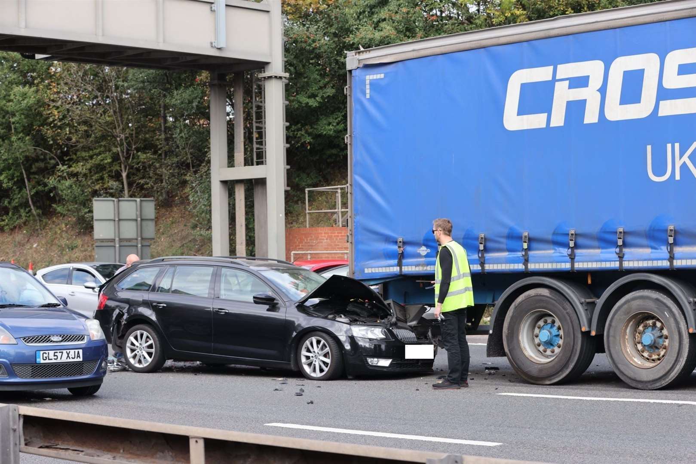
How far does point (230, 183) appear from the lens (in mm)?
31453

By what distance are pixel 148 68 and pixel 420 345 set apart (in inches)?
593

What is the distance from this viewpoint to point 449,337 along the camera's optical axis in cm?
1027

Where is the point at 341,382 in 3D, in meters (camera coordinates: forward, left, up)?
(10.99, 0.07, -1.78)

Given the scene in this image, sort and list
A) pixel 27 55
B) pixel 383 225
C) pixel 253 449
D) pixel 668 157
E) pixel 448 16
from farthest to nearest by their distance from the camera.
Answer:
1. pixel 448 16
2. pixel 27 55
3. pixel 383 225
4. pixel 668 157
5. pixel 253 449

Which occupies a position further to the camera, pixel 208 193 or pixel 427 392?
pixel 208 193

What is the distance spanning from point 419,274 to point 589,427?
3.77 meters

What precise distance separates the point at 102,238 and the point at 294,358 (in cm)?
1078

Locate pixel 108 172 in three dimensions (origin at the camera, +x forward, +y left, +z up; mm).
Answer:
(38250, 9822, 2425)

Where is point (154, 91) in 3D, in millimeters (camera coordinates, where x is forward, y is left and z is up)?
(34656, 7190, 5216)

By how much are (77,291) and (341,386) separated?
8.97 meters

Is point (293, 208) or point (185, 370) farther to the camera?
point (293, 208)

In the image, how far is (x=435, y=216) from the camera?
1093 cm

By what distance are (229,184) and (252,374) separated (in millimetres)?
19984

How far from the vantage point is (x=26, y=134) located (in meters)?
40.2

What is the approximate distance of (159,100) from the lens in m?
36.4

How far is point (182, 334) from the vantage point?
12.0 meters

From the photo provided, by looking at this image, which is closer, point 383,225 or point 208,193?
point 383,225

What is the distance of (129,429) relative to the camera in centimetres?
406

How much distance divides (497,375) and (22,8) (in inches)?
520

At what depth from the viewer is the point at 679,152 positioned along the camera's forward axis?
30.5 ft

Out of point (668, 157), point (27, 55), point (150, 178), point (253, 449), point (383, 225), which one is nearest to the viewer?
point (253, 449)

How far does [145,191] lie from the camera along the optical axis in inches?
1494
